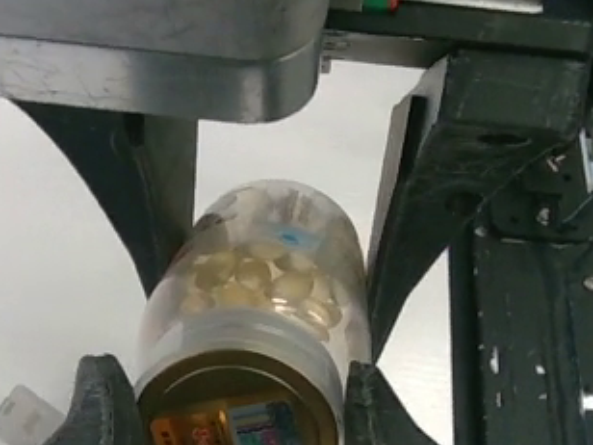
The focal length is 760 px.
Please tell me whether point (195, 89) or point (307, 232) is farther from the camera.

Point (307, 232)

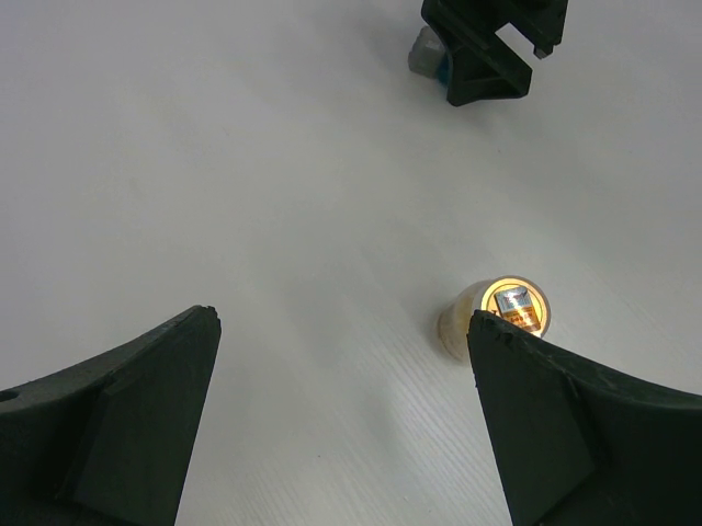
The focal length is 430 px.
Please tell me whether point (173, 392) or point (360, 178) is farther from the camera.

Point (360, 178)

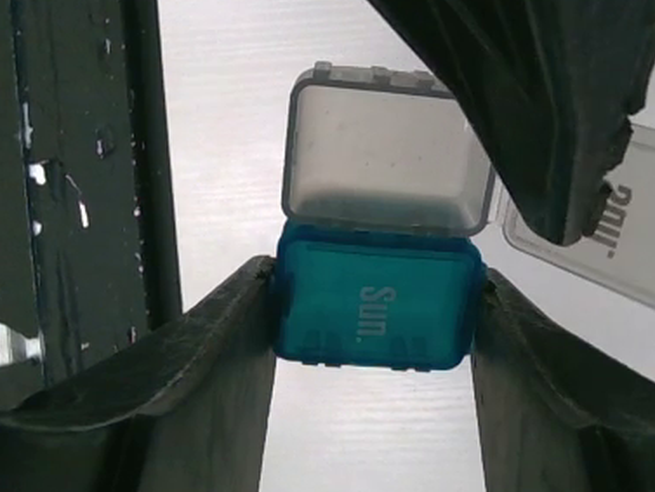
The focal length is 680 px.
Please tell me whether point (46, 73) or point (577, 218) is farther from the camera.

Point (46, 73)

